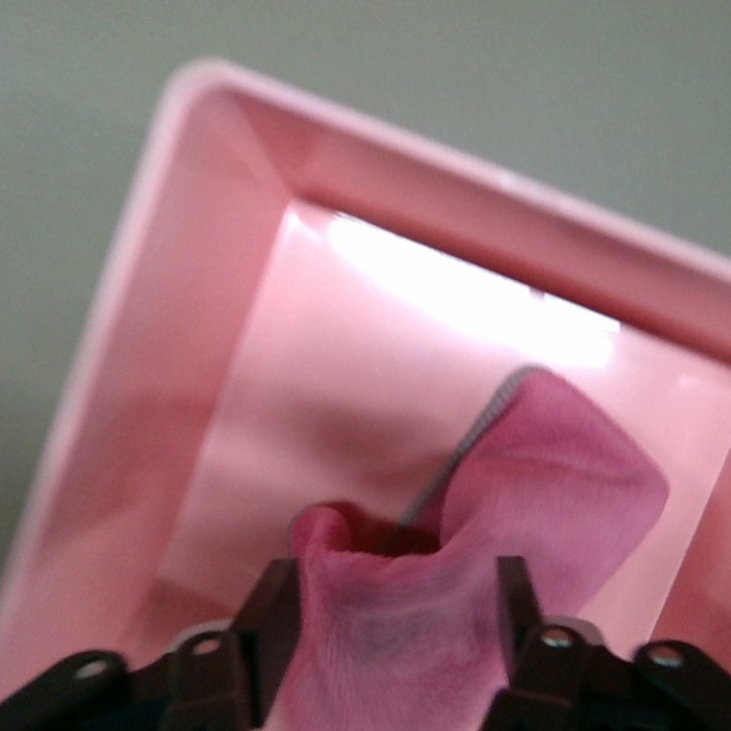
Of the cloth located at [553, 488] and the salmon-pink bin located at [328, 282], the manipulator's fingertips sit nearer to the cloth.
